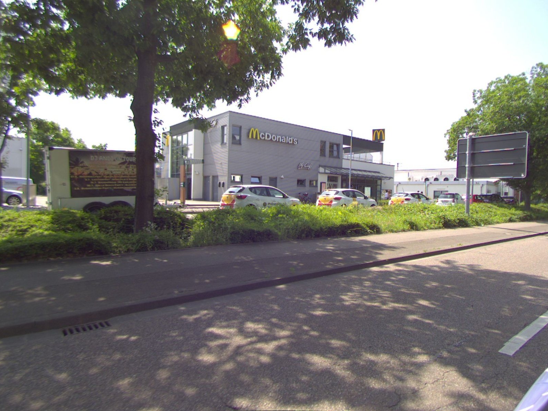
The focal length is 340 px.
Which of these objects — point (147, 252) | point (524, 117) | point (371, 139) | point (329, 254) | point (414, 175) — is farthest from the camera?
point (414, 175)

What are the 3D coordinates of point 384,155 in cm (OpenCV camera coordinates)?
(1440, -628, 4381)

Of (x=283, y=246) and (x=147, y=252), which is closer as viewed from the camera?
(x=147, y=252)

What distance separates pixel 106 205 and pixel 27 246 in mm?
4503

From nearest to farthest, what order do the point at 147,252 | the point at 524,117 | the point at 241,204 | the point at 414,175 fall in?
1. the point at 147,252
2. the point at 241,204
3. the point at 524,117
4. the point at 414,175

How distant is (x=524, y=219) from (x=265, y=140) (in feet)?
71.3

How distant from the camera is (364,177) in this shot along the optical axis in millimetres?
40894

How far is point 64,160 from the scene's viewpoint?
10417 mm

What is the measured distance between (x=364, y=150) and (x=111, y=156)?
39275 millimetres

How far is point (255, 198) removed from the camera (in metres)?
14.4

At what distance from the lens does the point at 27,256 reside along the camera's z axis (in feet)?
21.5

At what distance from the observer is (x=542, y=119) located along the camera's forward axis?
88.4 ft

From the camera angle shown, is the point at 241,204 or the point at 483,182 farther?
the point at 483,182

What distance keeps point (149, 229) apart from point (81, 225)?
177cm

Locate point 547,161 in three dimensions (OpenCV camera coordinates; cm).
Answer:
(2360, -364, 2862)

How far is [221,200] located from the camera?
48.5 feet

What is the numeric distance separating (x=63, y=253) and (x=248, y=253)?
3757 mm

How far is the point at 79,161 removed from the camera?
10.6 metres

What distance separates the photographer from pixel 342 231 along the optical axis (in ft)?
39.8

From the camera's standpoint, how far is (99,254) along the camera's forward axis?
7310 mm

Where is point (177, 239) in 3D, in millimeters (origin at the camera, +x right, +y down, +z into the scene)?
(-2877, 973, 10333)

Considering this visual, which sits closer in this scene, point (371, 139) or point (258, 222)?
point (258, 222)

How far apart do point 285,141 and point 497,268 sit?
88.1 feet
